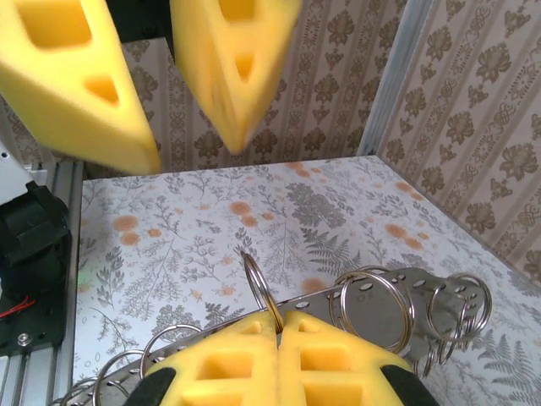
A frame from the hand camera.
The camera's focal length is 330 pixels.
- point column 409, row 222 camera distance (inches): 26
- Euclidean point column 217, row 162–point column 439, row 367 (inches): 24
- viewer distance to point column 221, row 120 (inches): 3
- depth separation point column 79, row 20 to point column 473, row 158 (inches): 25
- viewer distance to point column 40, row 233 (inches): 14
